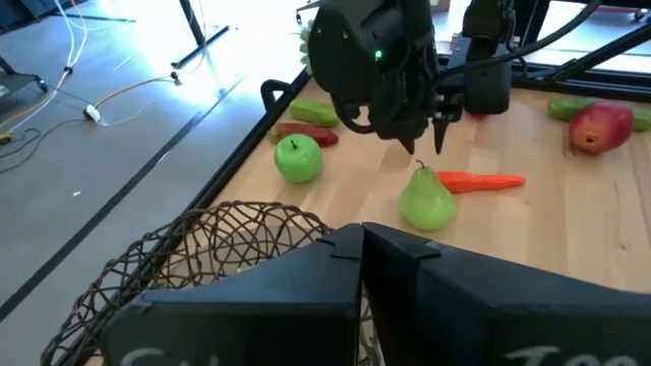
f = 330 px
Quick check: how far is the green pear at (425, 199) from the basket at (203, 253) (mm)?

326

The green pear — how wide is it in reality (mm)?

81

How far back from the lens is the basket (mm)?

470

Say the depth of the green pear. [mm]

470

